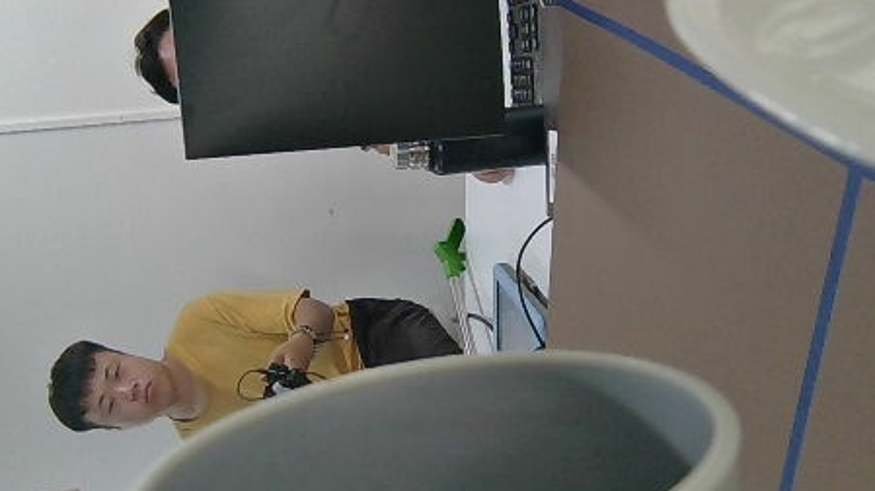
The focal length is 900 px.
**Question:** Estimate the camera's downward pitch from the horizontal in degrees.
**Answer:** ~12°

